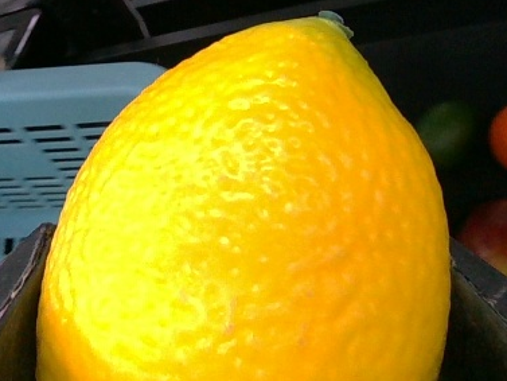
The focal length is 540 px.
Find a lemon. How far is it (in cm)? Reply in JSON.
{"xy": [246, 253], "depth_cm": 6.5}
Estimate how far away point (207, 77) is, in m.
0.08
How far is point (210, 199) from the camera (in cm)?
6.8
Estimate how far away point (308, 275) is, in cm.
6.4
